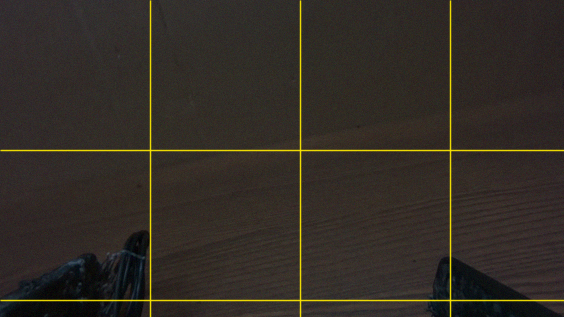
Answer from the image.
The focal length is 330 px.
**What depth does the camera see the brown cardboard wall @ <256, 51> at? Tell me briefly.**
Roughly 57.3 centimetres from the viewpoint.

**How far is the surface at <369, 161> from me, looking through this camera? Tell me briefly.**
About 51.2 centimetres from the camera.

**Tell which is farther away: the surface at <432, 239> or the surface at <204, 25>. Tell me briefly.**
The surface at <204, 25> sits farther back.

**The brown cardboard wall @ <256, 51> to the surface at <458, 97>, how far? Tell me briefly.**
Best guess: 37.7 centimetres.

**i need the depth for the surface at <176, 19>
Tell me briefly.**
Maybe 55.0 centimetres.

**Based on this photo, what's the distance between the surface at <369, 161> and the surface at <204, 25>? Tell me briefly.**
I'd say 35.4 centimetres.

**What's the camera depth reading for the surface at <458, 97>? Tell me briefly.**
Somewhere near 61.0 centimetres.

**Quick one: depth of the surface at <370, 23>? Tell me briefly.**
55.3 centimetres, roughly.

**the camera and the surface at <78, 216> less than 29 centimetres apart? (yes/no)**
no

